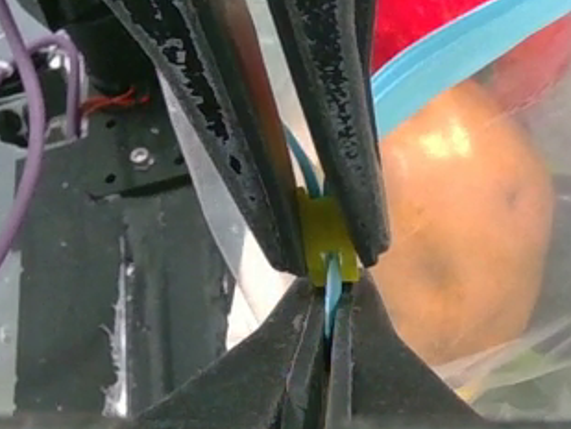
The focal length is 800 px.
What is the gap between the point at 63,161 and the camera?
471mm

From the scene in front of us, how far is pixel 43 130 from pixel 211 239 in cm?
12.6

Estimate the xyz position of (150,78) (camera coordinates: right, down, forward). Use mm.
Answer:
(-77, -79, 474)

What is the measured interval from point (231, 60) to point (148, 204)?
34.9 cm

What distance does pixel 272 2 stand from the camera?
9.6 cm

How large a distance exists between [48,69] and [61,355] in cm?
19.3

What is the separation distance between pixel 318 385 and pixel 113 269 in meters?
0.344

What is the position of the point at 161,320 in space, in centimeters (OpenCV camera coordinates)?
(-5.9, 5.1, 40.2)

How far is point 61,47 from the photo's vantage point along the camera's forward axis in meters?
0.509

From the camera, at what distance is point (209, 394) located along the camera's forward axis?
89 millimetres

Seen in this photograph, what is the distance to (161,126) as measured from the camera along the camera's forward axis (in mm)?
461

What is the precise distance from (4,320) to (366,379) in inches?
14.57

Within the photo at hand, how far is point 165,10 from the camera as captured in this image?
0.095 metres

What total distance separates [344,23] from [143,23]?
0.024 m

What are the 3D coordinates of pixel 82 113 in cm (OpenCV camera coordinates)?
(-11.8, -6.0, 48.5)

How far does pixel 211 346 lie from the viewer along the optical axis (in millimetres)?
389

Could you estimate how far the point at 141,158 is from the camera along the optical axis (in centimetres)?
44.9

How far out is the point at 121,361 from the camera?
39.3cm
